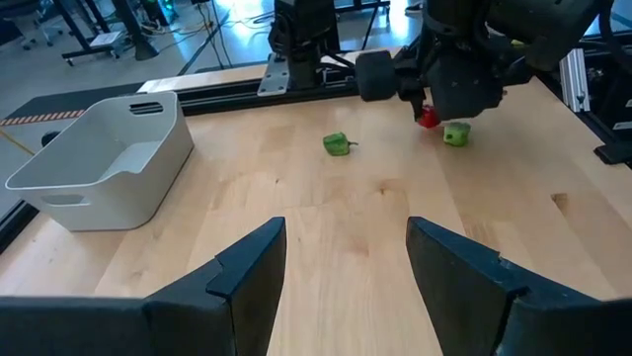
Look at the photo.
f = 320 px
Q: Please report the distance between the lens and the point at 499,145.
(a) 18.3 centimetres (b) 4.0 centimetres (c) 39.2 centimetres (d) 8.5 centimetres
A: c
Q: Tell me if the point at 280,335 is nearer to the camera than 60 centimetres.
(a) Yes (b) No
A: a
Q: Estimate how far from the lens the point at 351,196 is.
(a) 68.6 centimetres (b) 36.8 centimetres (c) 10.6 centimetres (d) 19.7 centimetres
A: b
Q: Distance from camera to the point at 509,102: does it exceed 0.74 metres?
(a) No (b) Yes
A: a
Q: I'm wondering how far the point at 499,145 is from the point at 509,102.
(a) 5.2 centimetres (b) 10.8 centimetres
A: b
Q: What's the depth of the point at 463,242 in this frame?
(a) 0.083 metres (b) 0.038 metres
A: a
